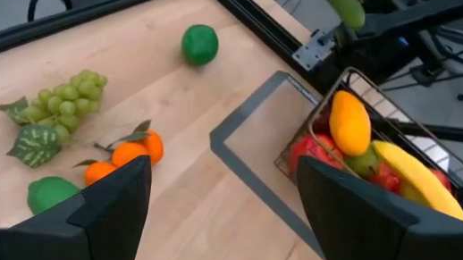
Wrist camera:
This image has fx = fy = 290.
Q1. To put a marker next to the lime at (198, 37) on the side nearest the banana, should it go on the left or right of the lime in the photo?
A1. Right

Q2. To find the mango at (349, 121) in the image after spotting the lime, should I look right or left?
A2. Right

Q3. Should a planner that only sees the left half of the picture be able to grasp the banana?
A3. No

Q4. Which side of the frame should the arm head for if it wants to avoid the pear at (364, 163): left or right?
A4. Left

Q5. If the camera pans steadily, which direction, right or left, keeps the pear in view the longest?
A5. Right

